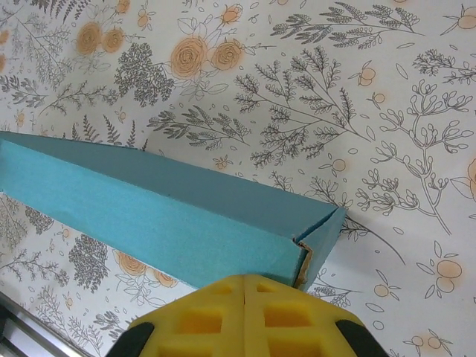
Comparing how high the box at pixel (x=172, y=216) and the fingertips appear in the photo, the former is higher.
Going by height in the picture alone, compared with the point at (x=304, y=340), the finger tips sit higher.
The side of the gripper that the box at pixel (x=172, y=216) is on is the left.
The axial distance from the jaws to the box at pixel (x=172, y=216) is 2 cm.
